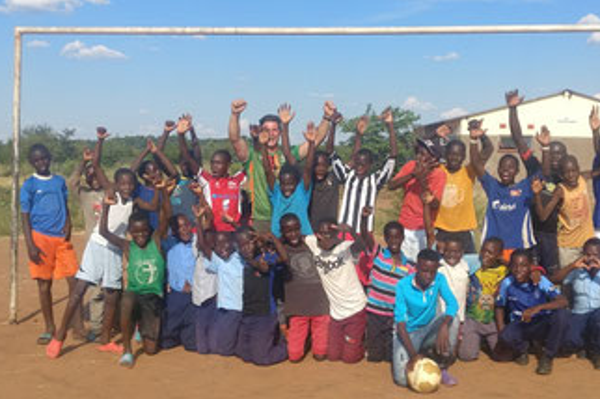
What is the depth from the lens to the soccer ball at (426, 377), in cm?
493.8
